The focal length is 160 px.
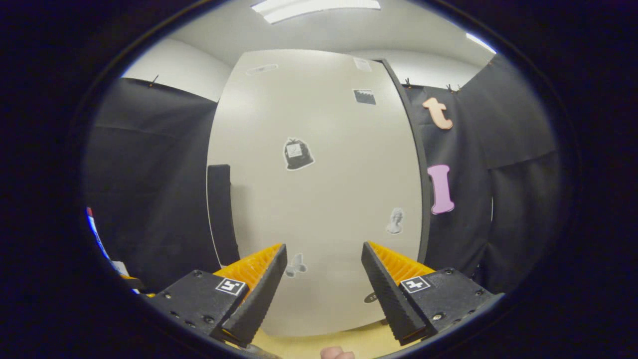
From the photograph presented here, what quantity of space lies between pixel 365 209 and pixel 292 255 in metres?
0.143

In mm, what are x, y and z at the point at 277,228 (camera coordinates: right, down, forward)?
(-67, 82, 236)

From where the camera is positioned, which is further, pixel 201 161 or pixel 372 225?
pixel 201 161

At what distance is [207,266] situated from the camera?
25.96 inches

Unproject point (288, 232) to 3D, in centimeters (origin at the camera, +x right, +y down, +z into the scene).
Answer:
(-4.9, 8.7, 23.6)

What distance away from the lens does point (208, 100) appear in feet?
2.697

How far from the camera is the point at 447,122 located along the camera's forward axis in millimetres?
665

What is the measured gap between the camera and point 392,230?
23.3 centimetres

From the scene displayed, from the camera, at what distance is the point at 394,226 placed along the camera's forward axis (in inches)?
9.18

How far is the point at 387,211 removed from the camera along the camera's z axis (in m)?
0.236

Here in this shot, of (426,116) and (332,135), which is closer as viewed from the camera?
(332,135)

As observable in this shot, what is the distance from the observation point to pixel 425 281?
60mm

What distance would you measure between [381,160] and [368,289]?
0.876 ft

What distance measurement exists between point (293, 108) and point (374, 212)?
0.801 ft

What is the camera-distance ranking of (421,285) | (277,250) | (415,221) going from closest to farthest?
(421,285) < (277,250) < (415,221)

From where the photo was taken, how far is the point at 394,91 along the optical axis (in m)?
0.250

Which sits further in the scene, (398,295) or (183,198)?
(183,198)

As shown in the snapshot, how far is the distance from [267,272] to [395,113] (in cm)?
31.9

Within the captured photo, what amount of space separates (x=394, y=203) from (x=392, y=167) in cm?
6.6

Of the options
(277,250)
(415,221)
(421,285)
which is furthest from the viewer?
(415,221)

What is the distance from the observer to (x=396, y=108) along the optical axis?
0.810 feet

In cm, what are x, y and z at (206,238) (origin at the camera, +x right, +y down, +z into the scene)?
(-66.3, 36.6, 70.5)

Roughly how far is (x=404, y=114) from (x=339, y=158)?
0.531 ft
